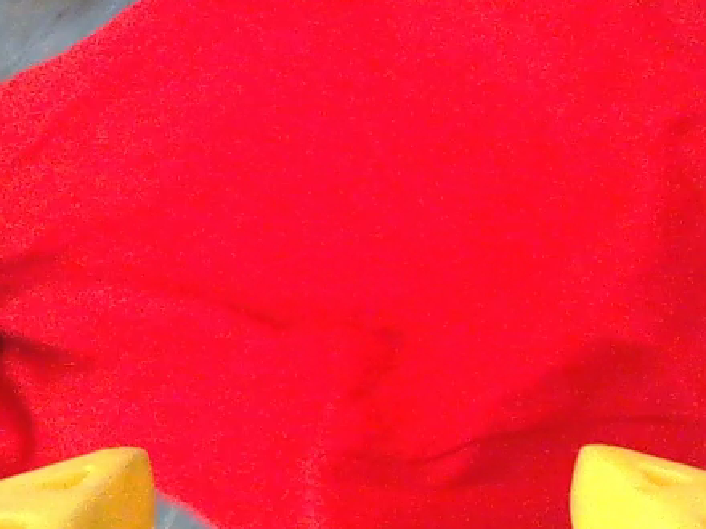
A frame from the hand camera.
depth reading for pixel <467, 31>: 260 millimetres
lens-to-pixel <440, 483> distance: 213 millimetres
Distance (pixel <243, 366>, pixel <220, 472>): 45 millimetres
